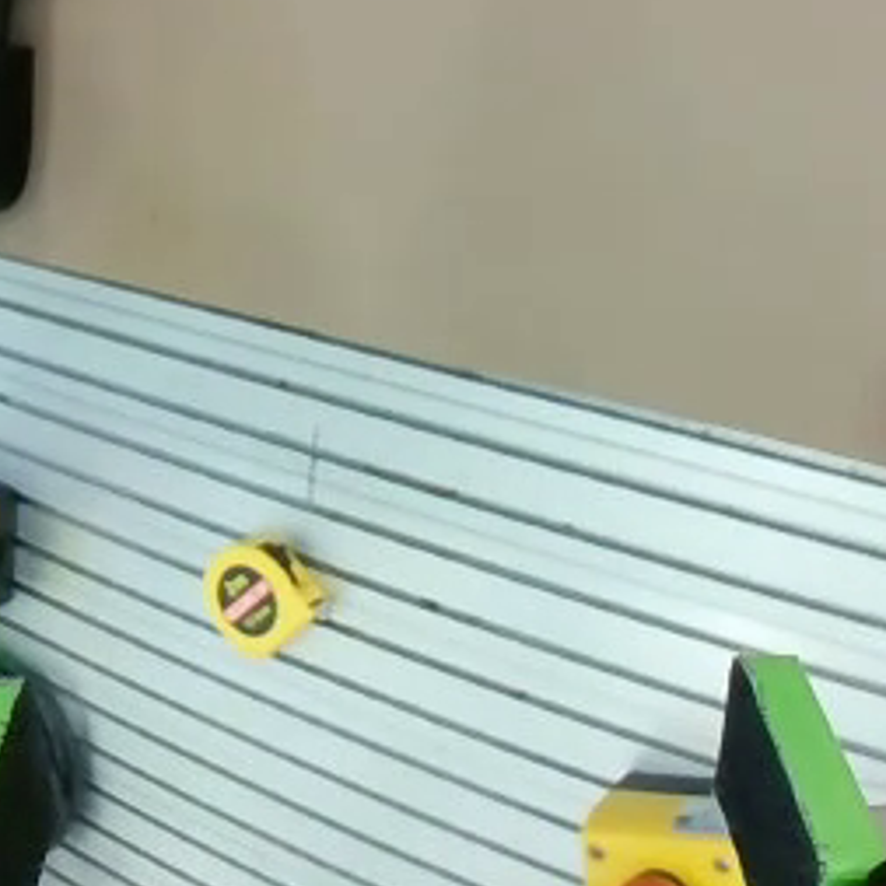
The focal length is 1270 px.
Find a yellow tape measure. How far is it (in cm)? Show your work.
Pixel: (267, 597)
Edges: (218, 555), (295, 631)
Apparent size = sqrt((295 - 218)**2 + (631 - 555)**2) = 108 px
True size ~ 5.8 cm
Distance from the camera = focal length * true size / apparent size = 1270 * 5.8 / 108 = 68.2 cm
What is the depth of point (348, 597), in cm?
64.6
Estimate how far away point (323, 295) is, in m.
0.458
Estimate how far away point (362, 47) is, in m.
0.433
